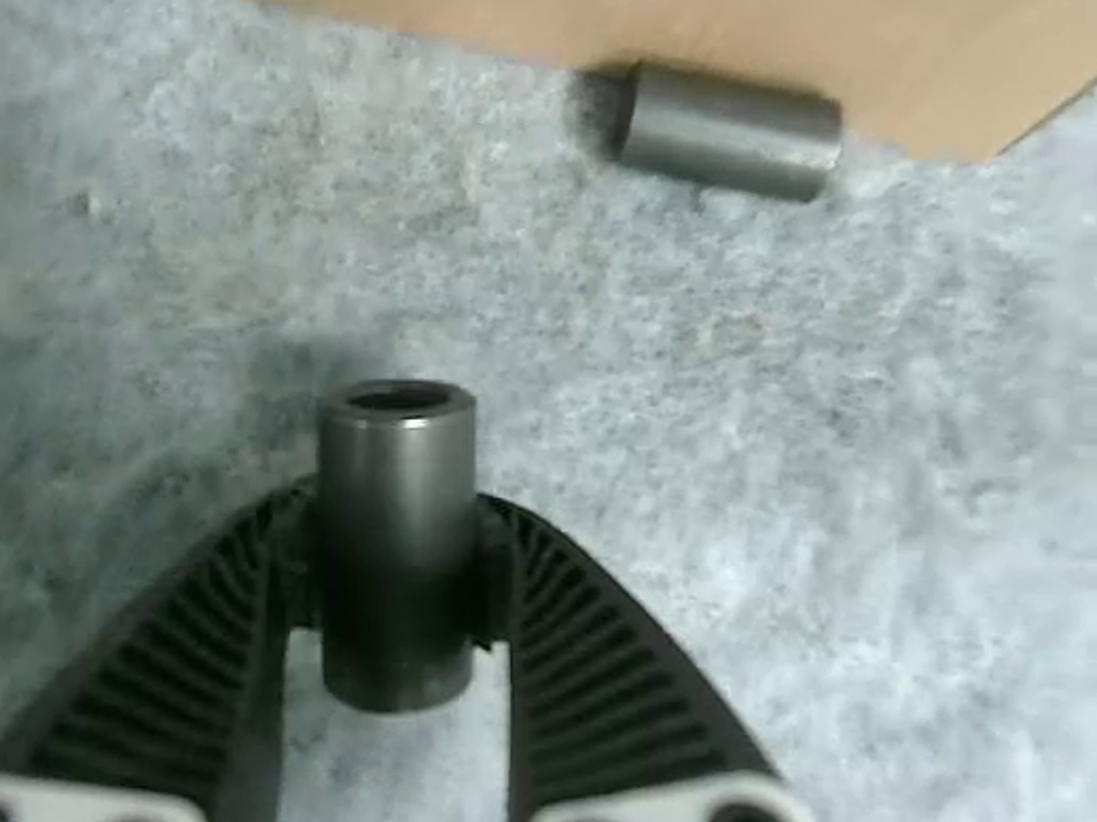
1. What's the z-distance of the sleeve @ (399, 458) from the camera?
Roughly 10.6 centimetres.
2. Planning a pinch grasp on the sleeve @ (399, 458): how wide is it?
Roughly 1.9 centimetres.
